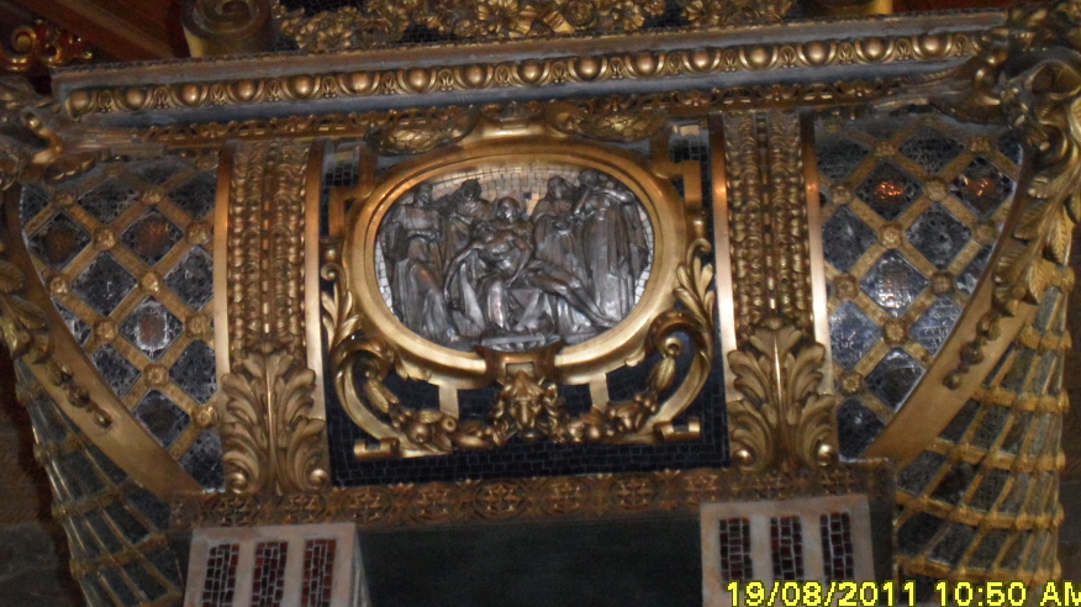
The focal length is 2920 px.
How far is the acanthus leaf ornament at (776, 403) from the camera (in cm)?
520.9
